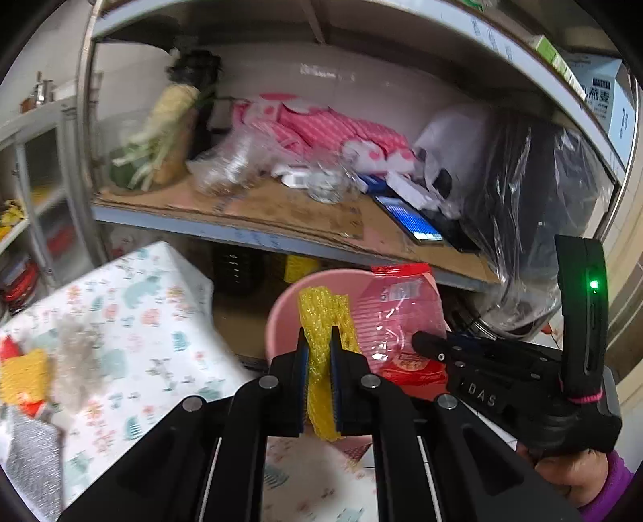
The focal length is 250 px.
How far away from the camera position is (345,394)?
0.078 metres

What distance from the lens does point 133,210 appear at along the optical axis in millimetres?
335

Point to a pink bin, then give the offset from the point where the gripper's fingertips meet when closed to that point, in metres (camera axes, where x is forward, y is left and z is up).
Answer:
(281, 313), offset (0.134, 0.041, -0.010)

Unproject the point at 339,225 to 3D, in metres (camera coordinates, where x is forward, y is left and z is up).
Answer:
(0.372, -0.030, 0.073)

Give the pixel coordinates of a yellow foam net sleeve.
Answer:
(322,317)

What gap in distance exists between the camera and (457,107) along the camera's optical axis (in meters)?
0.418

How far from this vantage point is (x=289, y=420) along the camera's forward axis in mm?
67

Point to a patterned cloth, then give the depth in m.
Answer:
(133, 305), 0.230 m

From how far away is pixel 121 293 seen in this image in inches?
9.29

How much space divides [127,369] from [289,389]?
0.697 feet

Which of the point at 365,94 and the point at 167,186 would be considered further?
the point at 365,94

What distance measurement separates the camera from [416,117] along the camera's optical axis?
1.748 ft

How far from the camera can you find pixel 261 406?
0.222 feet

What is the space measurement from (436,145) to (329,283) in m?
0.425

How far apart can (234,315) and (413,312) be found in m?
0.607

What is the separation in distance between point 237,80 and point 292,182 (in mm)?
393

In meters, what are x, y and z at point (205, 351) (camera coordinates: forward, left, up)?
(0.212, 0.110, -0.076)

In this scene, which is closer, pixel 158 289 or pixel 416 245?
pixel 158 289

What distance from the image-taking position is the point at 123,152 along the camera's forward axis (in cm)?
30.2

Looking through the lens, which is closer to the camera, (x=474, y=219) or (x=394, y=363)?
(x=394, y=363)
